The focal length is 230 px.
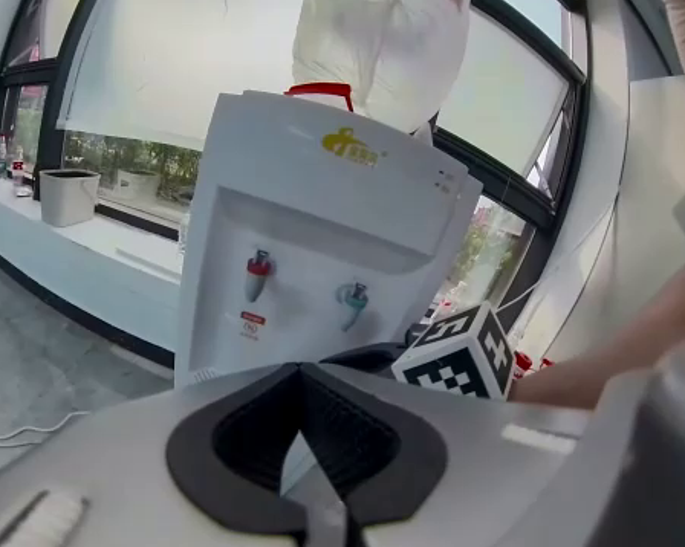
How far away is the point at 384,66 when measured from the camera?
0.207 metres

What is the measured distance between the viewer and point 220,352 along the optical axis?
0.302 metres

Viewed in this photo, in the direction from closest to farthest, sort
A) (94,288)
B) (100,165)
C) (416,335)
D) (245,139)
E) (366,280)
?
(245,139) → (416,335) → (366,280) → (94,288) → (100,165)

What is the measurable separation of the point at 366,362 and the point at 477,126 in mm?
1146

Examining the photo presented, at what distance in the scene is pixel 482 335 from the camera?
0.521 ft

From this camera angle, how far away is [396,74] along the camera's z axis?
0.724 ft

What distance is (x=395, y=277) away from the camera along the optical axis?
10.63 inches

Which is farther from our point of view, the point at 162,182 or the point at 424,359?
the point at 162,182

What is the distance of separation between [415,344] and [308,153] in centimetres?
19.8

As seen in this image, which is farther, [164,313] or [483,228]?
[483,228]

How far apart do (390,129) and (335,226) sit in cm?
11.4

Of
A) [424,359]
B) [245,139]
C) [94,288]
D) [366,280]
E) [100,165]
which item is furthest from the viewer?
[100,165]

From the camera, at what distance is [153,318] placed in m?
0.612

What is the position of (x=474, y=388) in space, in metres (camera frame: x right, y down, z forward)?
(0.097, 0.084, 0.154)

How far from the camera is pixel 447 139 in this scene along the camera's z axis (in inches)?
30.72

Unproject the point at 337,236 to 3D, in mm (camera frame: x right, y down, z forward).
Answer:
(-5, -41, 250)

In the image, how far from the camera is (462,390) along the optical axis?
0.158m

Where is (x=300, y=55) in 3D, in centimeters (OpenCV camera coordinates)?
(-4.4, -28.5, 22.5)

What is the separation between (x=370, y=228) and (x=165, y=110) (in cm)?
106.1

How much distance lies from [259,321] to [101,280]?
2.440 feet

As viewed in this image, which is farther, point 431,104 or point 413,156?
point 431,104

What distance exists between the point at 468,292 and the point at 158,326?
4.769ft

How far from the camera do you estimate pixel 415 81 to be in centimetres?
23.9
